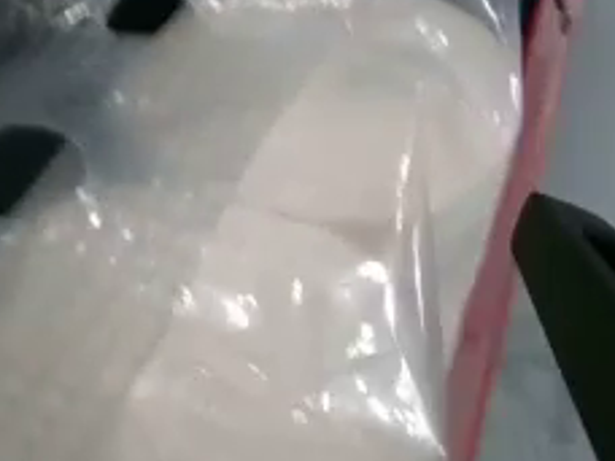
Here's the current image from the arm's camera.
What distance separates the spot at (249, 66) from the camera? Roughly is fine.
~14 cm
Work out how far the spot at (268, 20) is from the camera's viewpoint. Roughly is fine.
~15 cm
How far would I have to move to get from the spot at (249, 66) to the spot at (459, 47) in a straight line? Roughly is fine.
~4 cm
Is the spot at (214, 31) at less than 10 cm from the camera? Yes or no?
No
